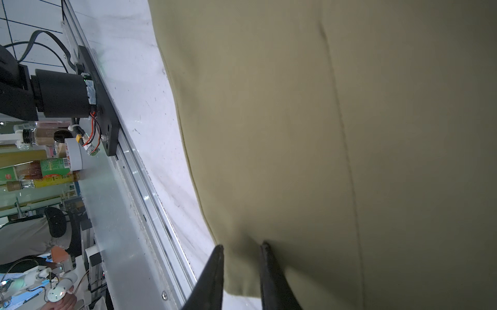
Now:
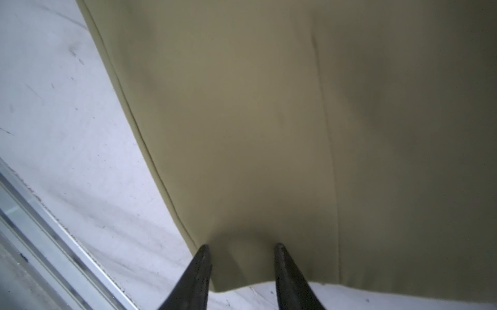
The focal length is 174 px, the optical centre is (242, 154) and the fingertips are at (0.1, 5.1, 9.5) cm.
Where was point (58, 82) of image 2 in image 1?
[157, 95]
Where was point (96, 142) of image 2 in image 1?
[174, 138]
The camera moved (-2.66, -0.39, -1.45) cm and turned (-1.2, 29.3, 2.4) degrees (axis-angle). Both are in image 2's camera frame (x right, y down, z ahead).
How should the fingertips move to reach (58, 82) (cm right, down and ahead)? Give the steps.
Match in image 1: (157, 95)
Lens distortion: small
Corrected for the turn = (157, 95) rotated by (1.2, -29.3, -2.4) degrees = (-17, 63)
Parallax in x = -17 - 58 = -75 px
Pixels from centre = -17 - 242 = -259 px
Depth = (focal length * move right - pixels from centre * move ahead) / parallax = (174 * (-2.66) - (-259) * (-1.45)) / (-75) = (-462.84 - 375.55) / (-75) = -838.39 / (-75) = 11.2 cm
Right of the camera ≈ -11.9 cm
Down from the camera ≈ -4.4 cm
Offset = (right, down, depth) - fingertips = (-11.9, -4.4, 11.2) - (0.1, 5.1, 9.5) = (-12.0, -9.5, 1.7) cm
Would closing now pinch that exact spot? no
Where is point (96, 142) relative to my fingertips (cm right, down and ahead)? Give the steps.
Match in image 1: (174, 138)
Lens distortion: small
Corrected for the turn = (174, 138) rotated by (1.2, -29.3, -2.4) degrees = (28, 133)
Parallax in x = 28 - 96 = -68 px
Pixels from centre = 28 - 242 = -214 px
Depth = (focal length * move right - pixels from centre * move ahead) / parallax = (174 * (-2.66) - (-214) * (-1.45)) / (-68) = (-462.84 - 310.3) / (-68) = -773.14 / (-68) = 11.4 cm
Right of the camera = (x - centre x) * depth / focal length = (96 - 242) * 11.4 / 174 = -9.6 cm
Down from the camera = (y - centre y) * depth / focal length = (142 - 154) * 11.4 / 174 = -0.8 cm
Offset = (right, down, depth) - fingertips = (-9.6, -0.8, 11.4) - (0.1, 5.1, 9.5) = (-9.7, -5.9, 1.9) cm
Would closing now pinch that exact spot? no
